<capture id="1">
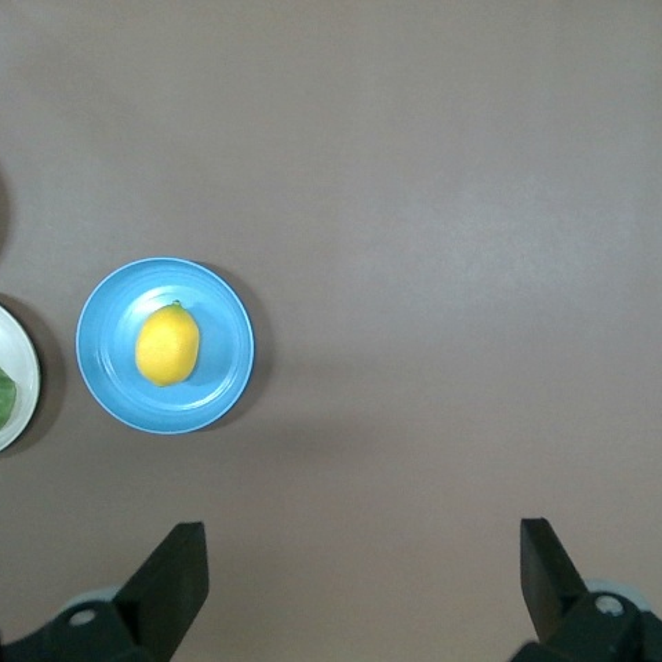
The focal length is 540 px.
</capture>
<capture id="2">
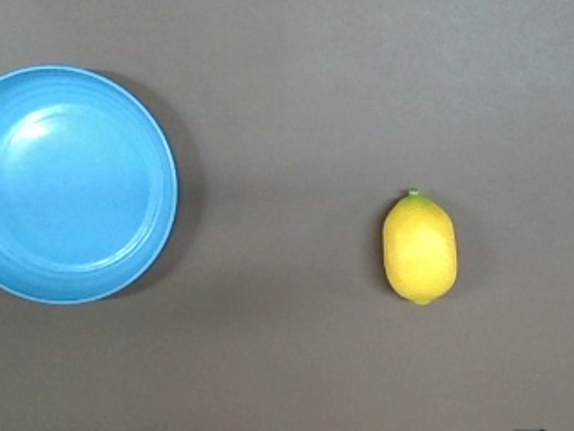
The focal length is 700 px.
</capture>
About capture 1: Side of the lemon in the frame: left.
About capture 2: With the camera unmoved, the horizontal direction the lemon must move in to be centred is left.
